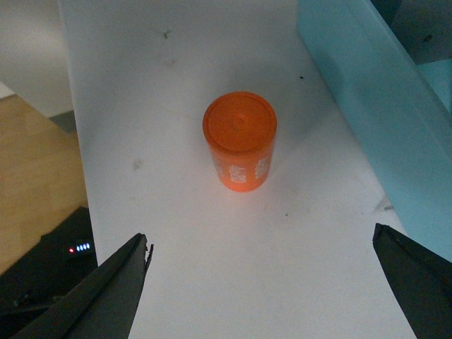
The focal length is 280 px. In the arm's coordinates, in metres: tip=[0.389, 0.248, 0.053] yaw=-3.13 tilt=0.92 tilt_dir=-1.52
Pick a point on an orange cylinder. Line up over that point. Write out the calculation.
Orange cylinder: pixel (239, 121)
Going straight down, the gripper lands at: (241, 266)
Offset right in the picture ≈ -0.003 m
Offset up in the picture ≈ 0.079 m
Picture right, in the arm's axes = (cos(yaw), sin(yaw)) = (cos(-3.13), sin(-3.13)) = (-1.000, -0.012)
Picture up, in the arm's axes = (-sin(yaw), cos(yaw)) = (0.012, -1.000)
Move = offset right * picture right + offset up * picture up = -0.003 * (-1.000, -0.012) + 0.079 * (0.012, -1.000) = (0.004, -0.079) m
Goal = tip + move = (0.389, 0.248) + (0.004, -0.079) = (0.393, 0.169) m
Length of the move = sqrt(0.004^2 + (-0.079)^2) = 0.079 m
Lined up before the move (within 0.02 m)? 0.079 >= 0.02, so no
